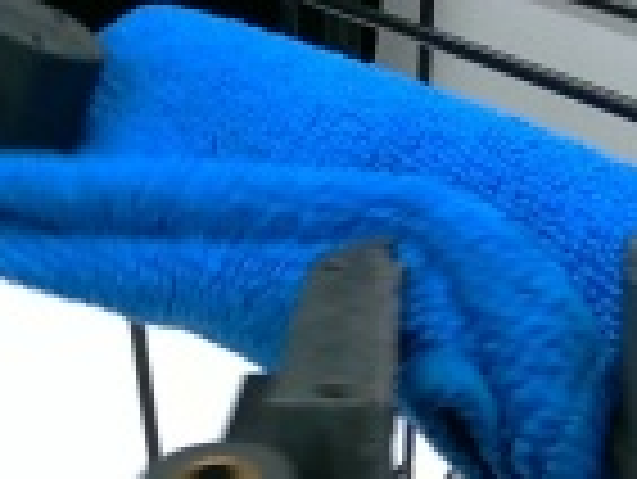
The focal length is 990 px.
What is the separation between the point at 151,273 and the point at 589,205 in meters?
0.075

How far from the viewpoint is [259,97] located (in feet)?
0.566

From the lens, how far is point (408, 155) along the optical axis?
0.149m

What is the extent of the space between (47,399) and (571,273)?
44.3 cm

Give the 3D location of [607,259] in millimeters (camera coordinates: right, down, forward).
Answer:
(34, 2, 113)

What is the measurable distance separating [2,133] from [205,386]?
35.0cm

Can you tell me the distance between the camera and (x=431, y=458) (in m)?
0.467

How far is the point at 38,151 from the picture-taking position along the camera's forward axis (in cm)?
18.9

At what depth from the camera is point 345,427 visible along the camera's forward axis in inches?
2.91

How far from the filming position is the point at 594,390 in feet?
0.328

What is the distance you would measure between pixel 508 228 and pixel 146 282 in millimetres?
68

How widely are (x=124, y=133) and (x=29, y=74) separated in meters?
0.019

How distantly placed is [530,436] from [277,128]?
8.2 cm

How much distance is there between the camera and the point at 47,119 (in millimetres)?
187

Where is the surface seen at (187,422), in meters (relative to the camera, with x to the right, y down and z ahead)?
(-0.064, 0.092, 0.500)

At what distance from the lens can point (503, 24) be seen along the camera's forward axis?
167.5 centimetres

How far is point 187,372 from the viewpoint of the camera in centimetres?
53.3

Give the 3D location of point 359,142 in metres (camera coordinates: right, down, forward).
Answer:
(0.007, -0.015, 0.157)
